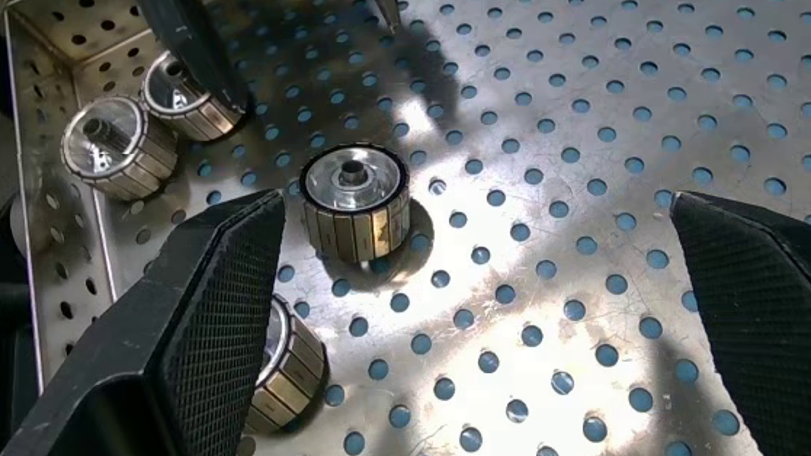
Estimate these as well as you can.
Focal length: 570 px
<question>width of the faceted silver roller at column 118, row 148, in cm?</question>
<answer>4.0</answer>
